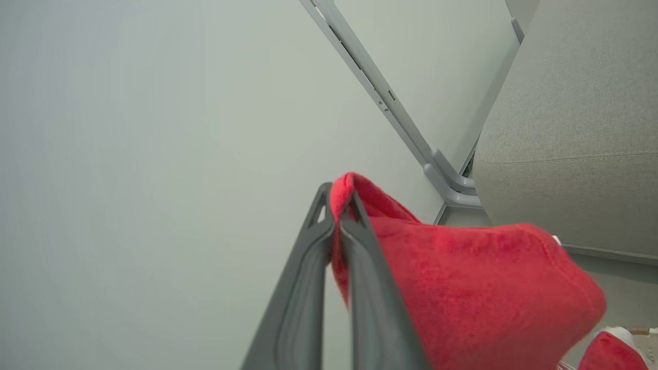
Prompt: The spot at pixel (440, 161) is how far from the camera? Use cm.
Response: 80.4cm.

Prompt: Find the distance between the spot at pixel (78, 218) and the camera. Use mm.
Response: 331mm.

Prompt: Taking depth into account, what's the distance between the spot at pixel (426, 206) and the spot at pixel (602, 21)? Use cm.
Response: 58.3cm.

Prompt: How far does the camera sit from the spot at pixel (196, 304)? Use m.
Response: 0.430m.

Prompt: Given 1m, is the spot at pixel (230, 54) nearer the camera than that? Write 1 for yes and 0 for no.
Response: 1

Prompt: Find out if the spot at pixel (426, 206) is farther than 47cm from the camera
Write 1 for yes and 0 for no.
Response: 1

